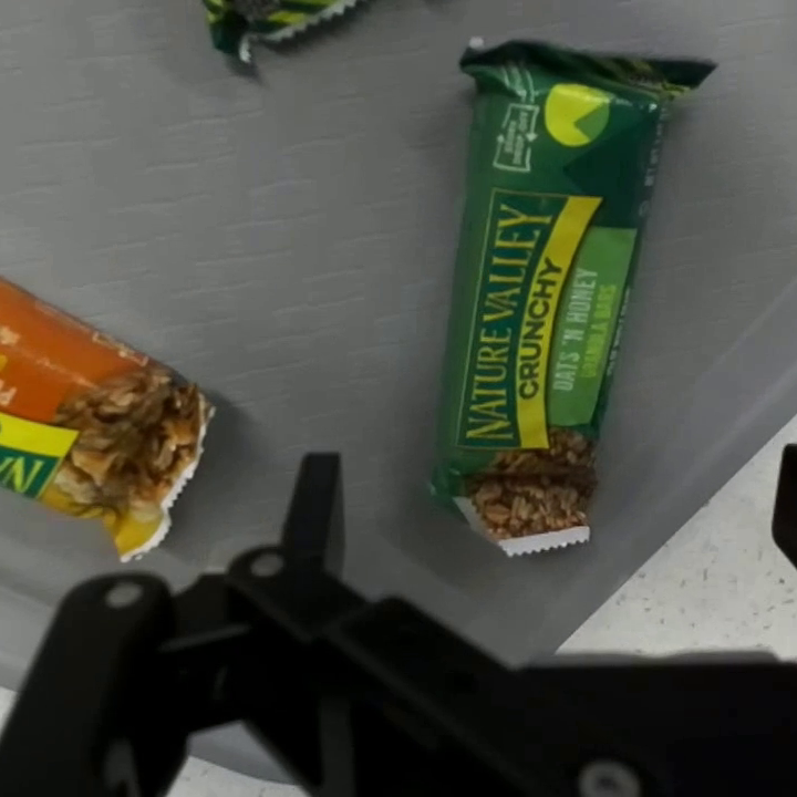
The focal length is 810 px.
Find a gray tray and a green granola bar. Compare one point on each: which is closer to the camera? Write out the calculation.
Gray tray: at (216, 203), depth ≈ 19.3 cm
Green granola bar: at (570, 106), depth ≈ 17.1 cm
Comparison: 17.1 < 19.3
Closer to the camera: green granola bar
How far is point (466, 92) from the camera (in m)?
0.19
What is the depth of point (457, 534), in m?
0.25
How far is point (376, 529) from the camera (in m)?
0.24
